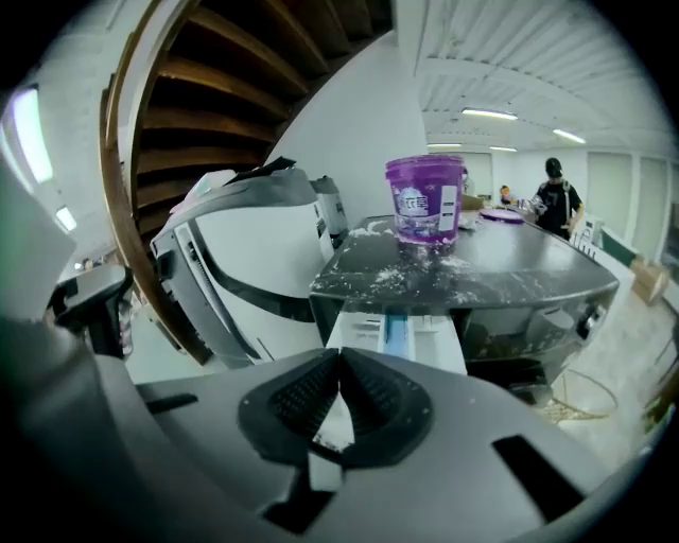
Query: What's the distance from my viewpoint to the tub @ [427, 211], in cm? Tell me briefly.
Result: The z-distance from the camera to the tub @ [427, 211] is 26.0 cm.
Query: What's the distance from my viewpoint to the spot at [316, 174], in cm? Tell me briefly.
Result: The z-distance from the camera to the spot at [316, 174] is 137.4 cm.
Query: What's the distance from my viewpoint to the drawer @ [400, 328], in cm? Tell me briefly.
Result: The z-distance from the camera to the drawer @ [400, 328] is 20.5 cm.
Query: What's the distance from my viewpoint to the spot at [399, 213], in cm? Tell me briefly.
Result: The z-distance from the camera to the spot at [399, 213] is 31.1 cm.
